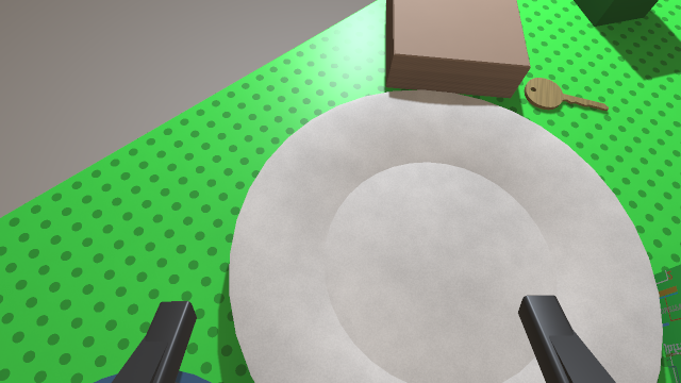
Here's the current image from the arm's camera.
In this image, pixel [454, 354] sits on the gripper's right.
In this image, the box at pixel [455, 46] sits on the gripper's right.
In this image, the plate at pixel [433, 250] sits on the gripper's right.
